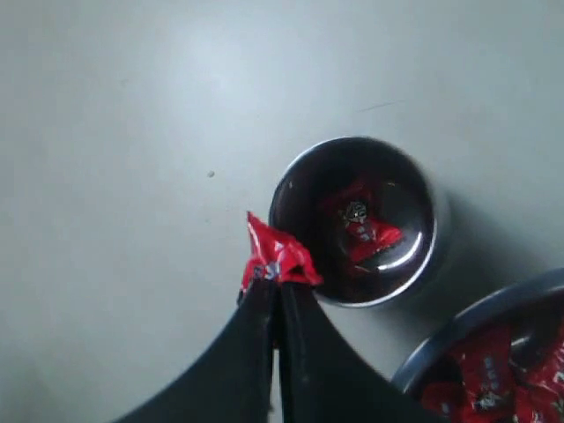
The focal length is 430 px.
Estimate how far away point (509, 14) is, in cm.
22.5
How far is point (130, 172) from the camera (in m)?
0.310
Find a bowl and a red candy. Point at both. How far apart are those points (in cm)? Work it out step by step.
Bowl: at (353, 187), depth ≈ 21.3 cm
Red candy: at (443, 397), depth ≈ 19.6 cm
Gap across the image ≈ 10.1 cm
Depth gap = 21.3 - 19.6 = 1.7 cm
Total distance = sqrt(gap across the image^2 + depth gap^2) = sqrt(10.1^2 + 1.7^2) = 10.2 cm
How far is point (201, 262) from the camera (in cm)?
27.9
